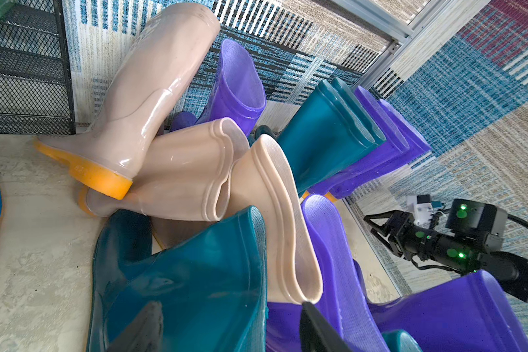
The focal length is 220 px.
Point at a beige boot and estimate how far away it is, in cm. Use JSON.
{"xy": [179, 188], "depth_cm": 27.4}
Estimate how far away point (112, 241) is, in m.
0.326
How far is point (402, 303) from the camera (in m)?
0.374
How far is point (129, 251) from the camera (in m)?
0.319
